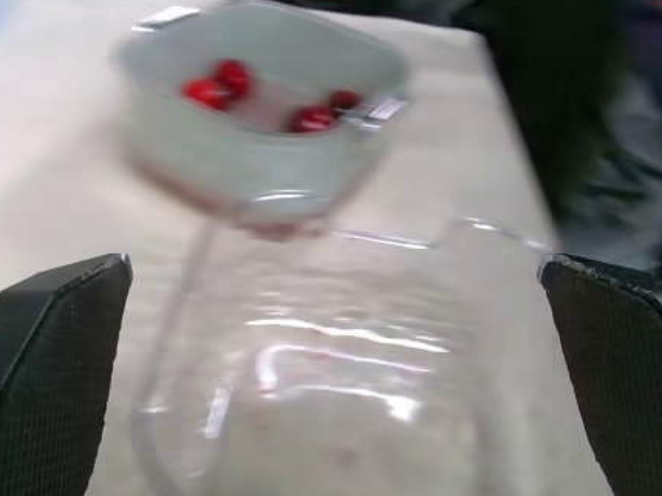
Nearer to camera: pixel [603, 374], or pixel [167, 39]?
Pixel [603, 374].
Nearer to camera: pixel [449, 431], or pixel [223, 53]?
Pixel [449, 431].
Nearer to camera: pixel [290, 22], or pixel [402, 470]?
Pixel [402, 470].
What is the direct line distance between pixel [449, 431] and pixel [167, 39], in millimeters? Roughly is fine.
Around 278 millimeters.
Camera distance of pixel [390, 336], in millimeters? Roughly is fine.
Around 306 millimeters.
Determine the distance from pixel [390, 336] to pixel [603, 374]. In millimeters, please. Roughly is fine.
Around 222 millimeters.
